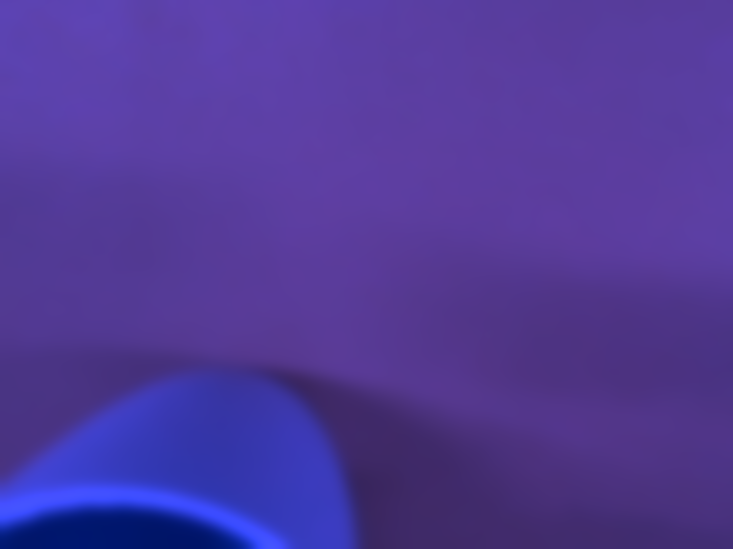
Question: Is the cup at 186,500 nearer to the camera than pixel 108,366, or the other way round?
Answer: The cup at 186,500

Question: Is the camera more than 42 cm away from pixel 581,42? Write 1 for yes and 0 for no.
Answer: 0

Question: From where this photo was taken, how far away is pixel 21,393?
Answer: 23.1 cm

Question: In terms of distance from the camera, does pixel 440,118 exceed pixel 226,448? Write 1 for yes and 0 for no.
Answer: 1

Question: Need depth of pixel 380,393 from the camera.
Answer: 22.0 cm

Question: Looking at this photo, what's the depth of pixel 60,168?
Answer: 22.1 cm

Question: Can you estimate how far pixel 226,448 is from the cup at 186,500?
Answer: 2.6 cm

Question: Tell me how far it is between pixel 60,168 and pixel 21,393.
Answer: 6.4 cm

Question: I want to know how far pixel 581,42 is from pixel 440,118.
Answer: 4.0 cm

